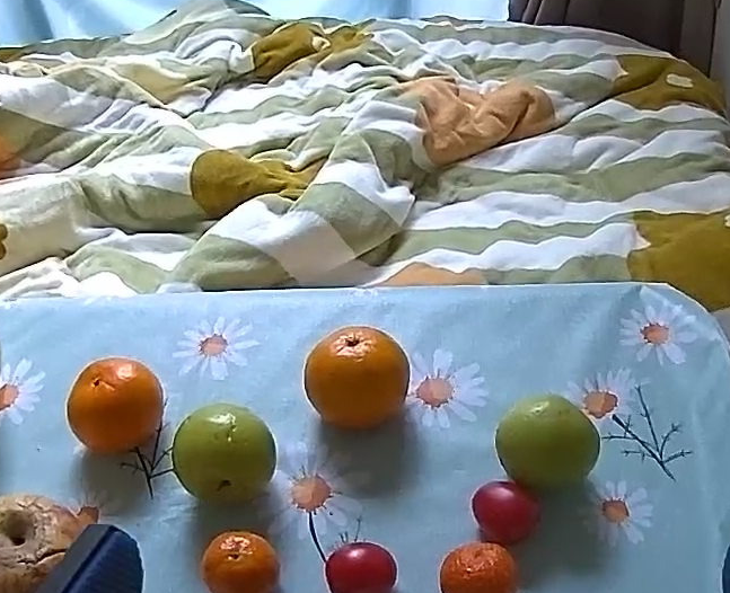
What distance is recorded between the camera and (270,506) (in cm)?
35.5

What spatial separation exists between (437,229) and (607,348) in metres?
0.430

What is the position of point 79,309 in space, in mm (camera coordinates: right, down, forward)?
(-212, 7, 484)

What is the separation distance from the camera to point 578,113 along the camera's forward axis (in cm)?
99.2

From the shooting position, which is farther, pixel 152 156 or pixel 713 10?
pixel 713 10

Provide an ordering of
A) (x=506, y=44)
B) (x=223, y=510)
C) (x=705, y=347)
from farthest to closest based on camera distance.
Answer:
(x=506, y=44) → (x=705, y=347) → (x=223, y=510)

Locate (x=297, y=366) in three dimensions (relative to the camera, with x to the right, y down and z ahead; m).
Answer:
(-0.042, 0.043, 0.429)

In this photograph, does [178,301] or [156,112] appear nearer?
[178,301]

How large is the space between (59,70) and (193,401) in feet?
2.776

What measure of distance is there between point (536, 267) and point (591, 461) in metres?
0.394

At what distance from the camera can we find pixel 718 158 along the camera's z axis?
0.837 m

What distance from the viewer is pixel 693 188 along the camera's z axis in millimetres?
785

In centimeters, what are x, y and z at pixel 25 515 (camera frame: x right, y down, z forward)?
(-16.6, 10.2, 29.4)

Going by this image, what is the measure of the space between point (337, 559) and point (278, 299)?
0.213 metres

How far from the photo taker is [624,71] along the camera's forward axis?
1.071 m

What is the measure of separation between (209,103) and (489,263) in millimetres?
656

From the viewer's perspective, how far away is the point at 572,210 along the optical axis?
0.835 meters

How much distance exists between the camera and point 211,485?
334 millimetres

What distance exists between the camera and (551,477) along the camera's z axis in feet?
1.062

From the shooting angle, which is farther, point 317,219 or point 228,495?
point 317,219

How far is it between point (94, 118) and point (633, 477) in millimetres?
960

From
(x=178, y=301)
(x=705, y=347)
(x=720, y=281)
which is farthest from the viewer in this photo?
(x=720, y=281)

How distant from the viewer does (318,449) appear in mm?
381
